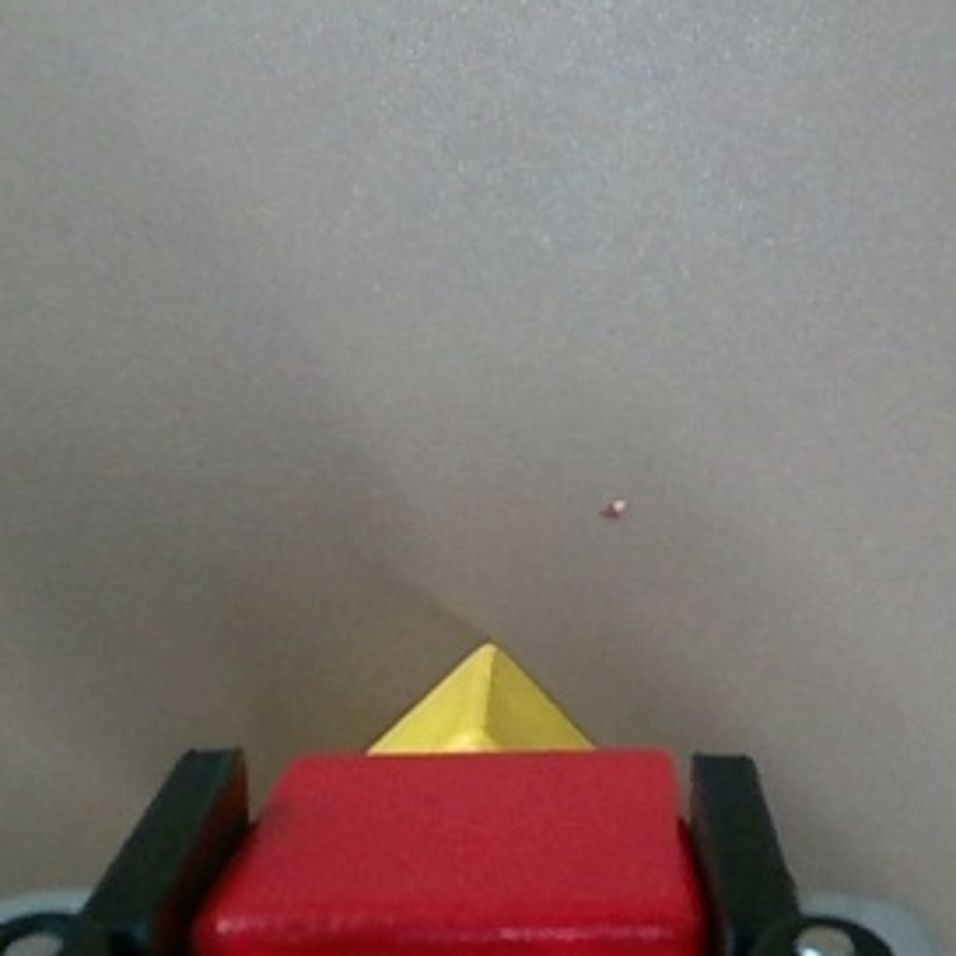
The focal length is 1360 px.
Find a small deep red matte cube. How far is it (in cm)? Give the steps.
Location: (449, 943)
Opposite edges: (194, 945), (705, 945)
Span in the image = 705 - 194 = 511 px
Real span ≈ 4.7 cm
Distance = focal length * real span / span in the image = 1360 * 4.7 / 511 = 12.5 cm
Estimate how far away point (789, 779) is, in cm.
23.2
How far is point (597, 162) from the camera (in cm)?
23.1
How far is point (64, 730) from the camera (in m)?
0.233
